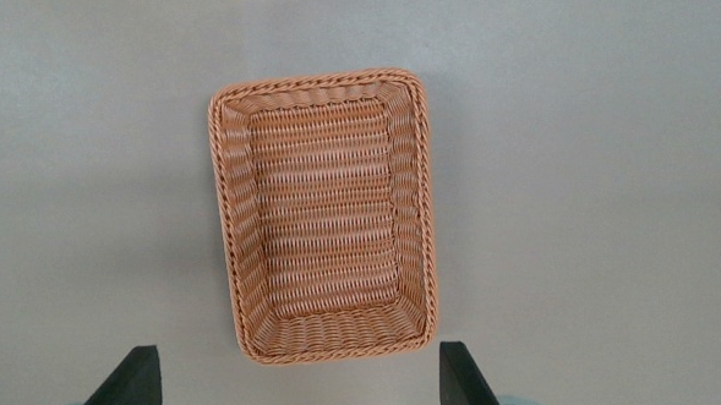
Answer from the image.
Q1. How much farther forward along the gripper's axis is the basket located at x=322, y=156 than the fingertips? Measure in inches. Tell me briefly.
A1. Estimated 17.4 inches.

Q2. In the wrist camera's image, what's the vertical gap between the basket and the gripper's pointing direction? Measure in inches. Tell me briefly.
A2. Estimate: 1.5 inches up.

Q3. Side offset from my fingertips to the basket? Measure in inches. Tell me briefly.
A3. My estimate is 0.1 inches to the right.

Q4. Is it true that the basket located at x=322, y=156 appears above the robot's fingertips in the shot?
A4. Yes.

